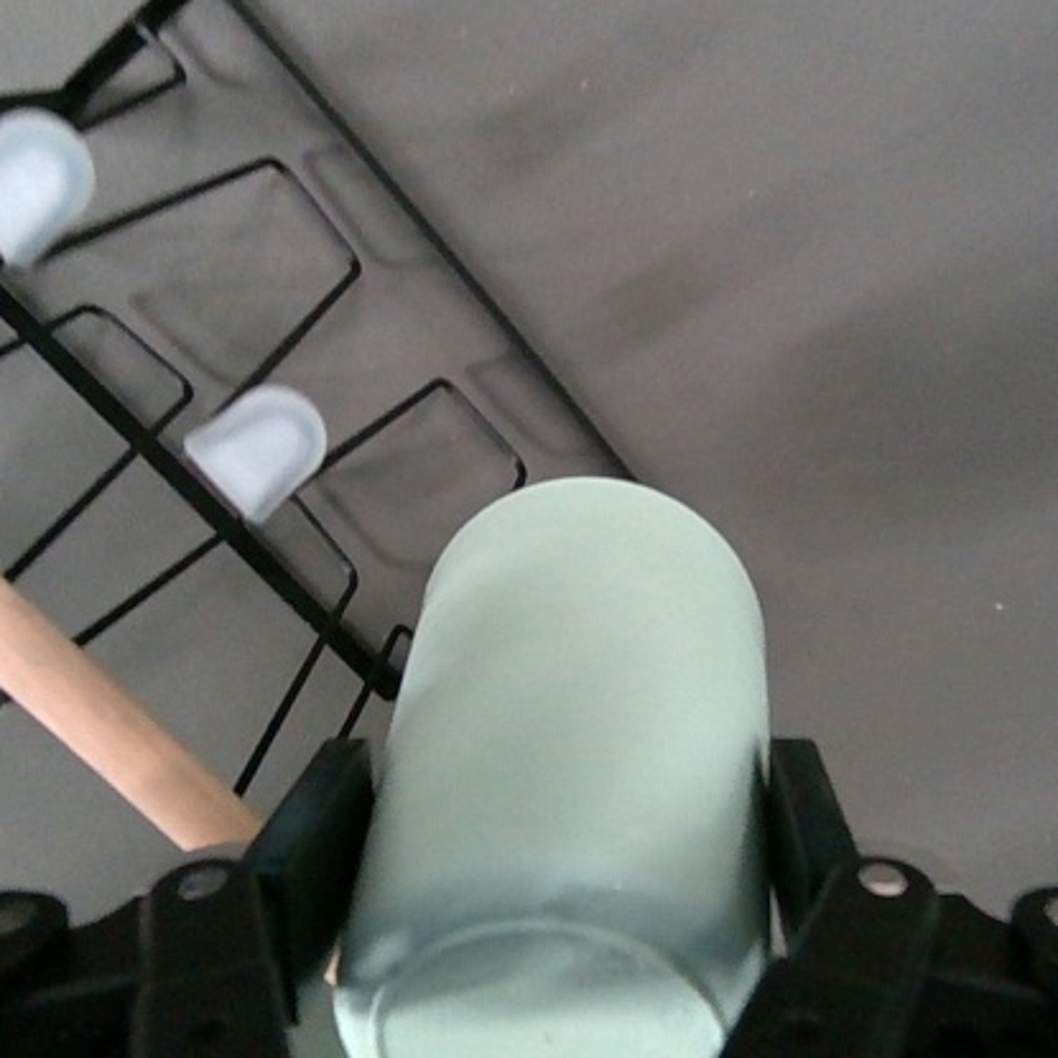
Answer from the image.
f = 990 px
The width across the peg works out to 0.025 m.
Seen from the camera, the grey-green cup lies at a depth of 0.136 m.
